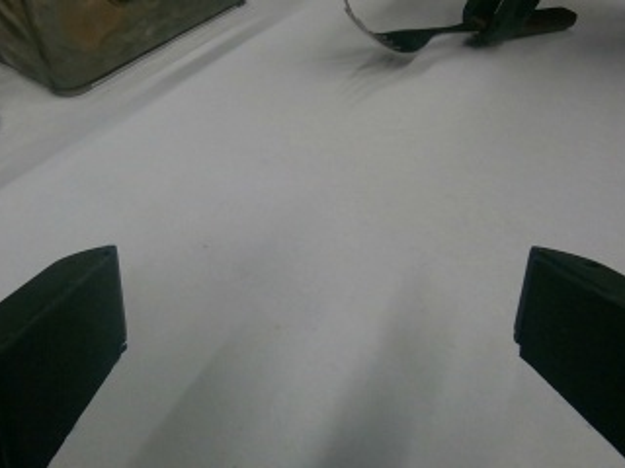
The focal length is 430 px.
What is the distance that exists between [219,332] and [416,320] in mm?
66

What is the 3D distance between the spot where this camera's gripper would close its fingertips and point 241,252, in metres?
0.047

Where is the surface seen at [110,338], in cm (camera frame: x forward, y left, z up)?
(7.9, 3.9, -2.0)

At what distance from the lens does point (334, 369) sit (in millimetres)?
131

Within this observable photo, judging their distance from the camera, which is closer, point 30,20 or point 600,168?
point 30,20

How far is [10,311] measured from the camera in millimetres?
60

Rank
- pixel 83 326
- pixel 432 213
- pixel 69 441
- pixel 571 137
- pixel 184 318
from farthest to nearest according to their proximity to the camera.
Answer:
pixel 571 137 → pixel 432 213 → pixel 184 318 → pixel 69 441 → pixel 83 326

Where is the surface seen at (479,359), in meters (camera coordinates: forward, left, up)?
(0.142, -0.054, -0.041)

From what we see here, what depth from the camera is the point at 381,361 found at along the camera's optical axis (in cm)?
13.6

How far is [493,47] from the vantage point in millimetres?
283

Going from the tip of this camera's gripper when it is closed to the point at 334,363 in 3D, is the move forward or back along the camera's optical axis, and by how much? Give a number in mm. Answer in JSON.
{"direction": "forward", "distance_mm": 19}

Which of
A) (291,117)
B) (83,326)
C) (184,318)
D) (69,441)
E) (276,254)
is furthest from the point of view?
(291,117)

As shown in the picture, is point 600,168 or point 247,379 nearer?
point 247,379

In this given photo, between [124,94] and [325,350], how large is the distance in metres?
0.155

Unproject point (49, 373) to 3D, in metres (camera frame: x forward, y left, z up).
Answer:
(0.062, 0.041, -0.022)

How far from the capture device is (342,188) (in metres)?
0.182

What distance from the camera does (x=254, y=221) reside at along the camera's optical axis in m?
0.163

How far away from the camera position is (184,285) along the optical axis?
0.141 m

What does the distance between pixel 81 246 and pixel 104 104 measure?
0.275 ft

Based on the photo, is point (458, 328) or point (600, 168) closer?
point (458, 328)

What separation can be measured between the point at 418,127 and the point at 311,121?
0.055m

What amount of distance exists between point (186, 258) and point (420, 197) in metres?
0.101

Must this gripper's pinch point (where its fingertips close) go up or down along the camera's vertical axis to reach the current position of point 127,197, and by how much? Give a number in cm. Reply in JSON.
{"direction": "up", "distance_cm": 2.2}

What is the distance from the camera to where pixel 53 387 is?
6.3 centimetres

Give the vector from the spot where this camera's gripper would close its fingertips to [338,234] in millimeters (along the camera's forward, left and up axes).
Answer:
(51, -9, 7)

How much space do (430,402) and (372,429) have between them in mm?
21

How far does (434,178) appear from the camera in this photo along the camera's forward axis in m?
0.194
